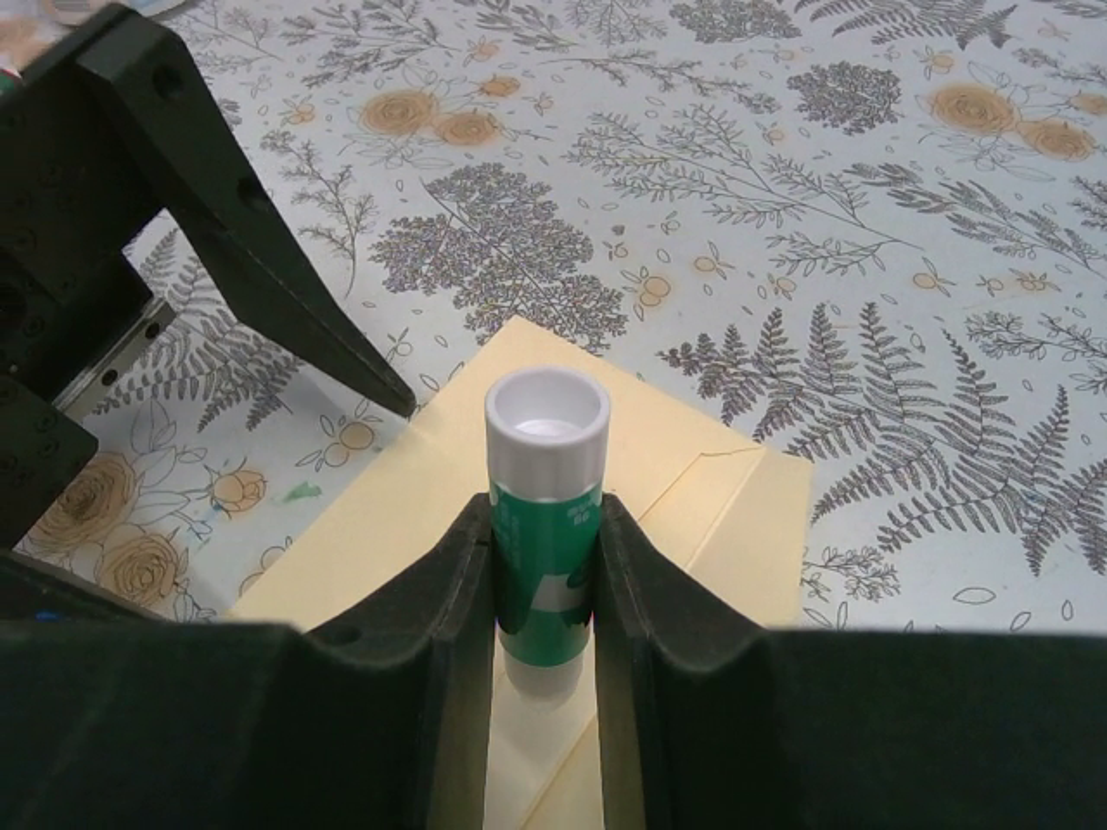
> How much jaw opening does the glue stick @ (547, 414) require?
1.8 cm
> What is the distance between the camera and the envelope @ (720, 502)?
Estimated at 22.5 cm.
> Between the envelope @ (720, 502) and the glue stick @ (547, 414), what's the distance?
Straight line: 13.2 cm.
